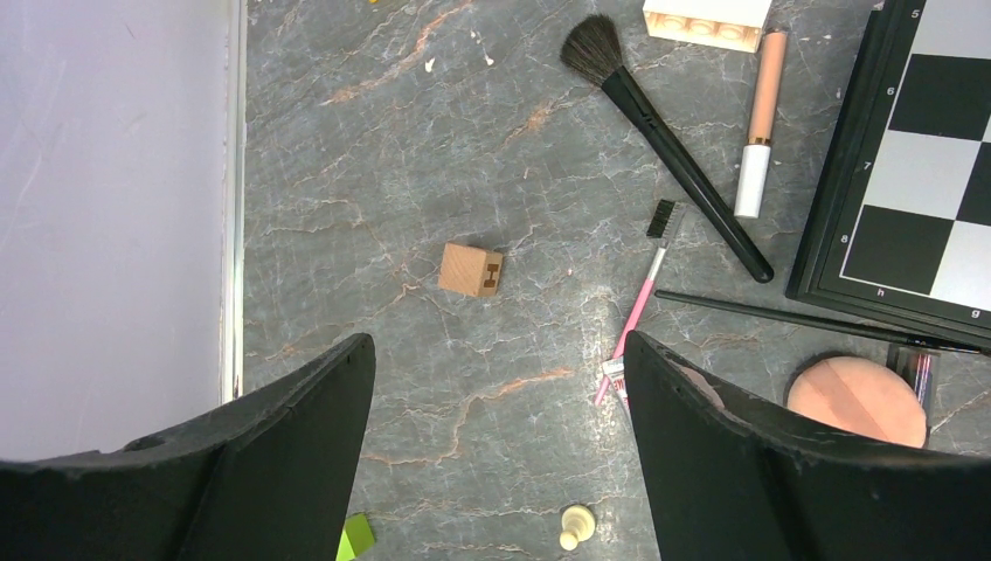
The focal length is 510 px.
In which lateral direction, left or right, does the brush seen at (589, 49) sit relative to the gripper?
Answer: It's right for the brush seen at (589, 49).
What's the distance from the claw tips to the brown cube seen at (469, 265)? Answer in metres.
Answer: Distance is 0.175 m.
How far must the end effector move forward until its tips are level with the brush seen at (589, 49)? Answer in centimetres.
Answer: The brush seen at (589, 49) is 22.2 cm ahead.
